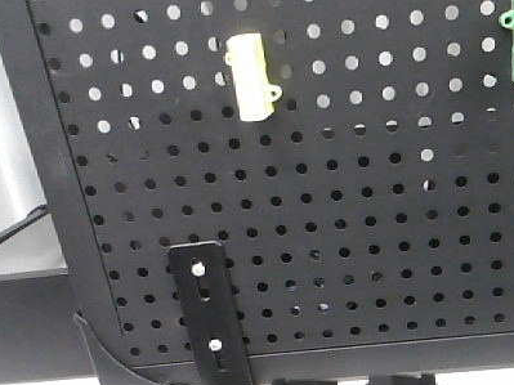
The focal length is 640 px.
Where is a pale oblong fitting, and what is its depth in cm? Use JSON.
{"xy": [258, 94], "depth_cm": 29.7}
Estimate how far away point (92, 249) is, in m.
0.347
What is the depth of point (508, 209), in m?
0.328
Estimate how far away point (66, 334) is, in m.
0.403
